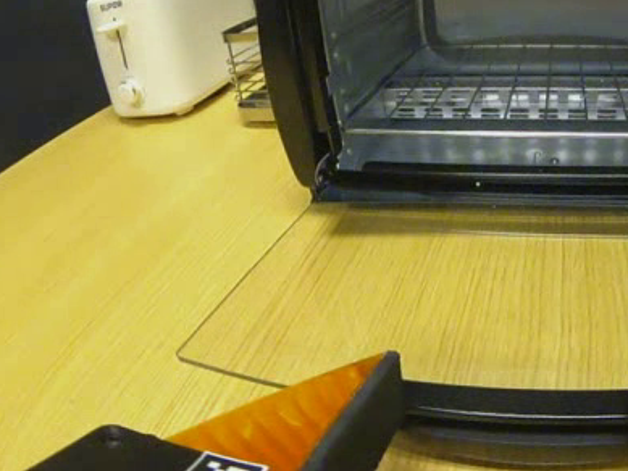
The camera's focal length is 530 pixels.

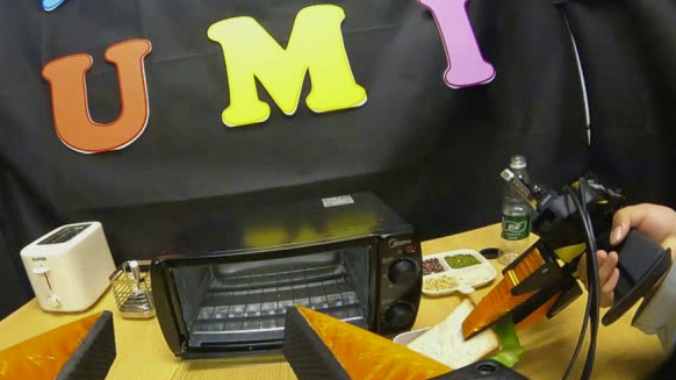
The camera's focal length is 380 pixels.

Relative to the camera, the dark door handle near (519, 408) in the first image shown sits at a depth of 14.4 centimetres.
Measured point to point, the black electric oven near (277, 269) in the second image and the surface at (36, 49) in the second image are 89.5 centimetres apart.
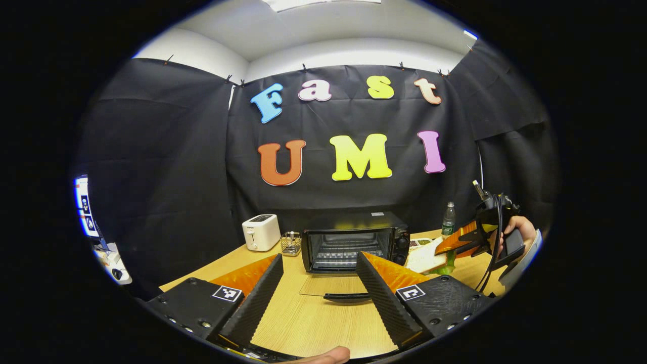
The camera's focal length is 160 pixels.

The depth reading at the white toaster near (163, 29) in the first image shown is 48.2 centimetres.
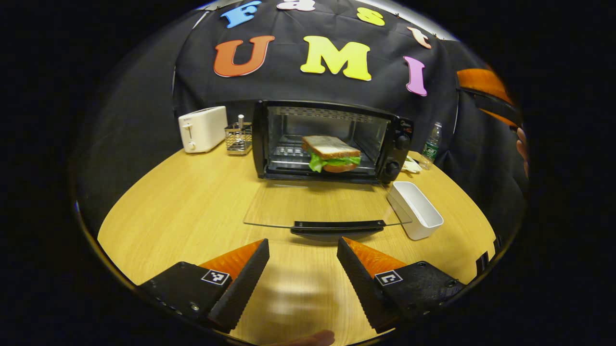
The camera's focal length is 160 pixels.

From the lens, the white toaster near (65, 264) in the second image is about 51.4 centimetres away.
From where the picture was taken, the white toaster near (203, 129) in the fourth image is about 40.2 centimetres away.
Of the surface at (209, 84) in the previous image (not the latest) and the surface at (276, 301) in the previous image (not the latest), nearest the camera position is the surface at (276, 301) in the previous image (not the latest).
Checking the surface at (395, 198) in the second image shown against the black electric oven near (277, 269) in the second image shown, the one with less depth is the black electric oven near (277, 269) in the second image shown.
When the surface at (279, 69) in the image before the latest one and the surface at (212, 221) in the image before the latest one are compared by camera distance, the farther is the surface at (279, 69) in the image before the latest one.
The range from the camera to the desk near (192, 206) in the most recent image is 23.9 centimetres.
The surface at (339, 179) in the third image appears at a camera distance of 89.3 centimetres.
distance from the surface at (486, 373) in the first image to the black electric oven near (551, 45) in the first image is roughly 33.6 centimetres
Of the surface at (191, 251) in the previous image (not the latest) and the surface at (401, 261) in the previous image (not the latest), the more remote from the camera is the surface at (191, 251) in the previous image (not the latest).
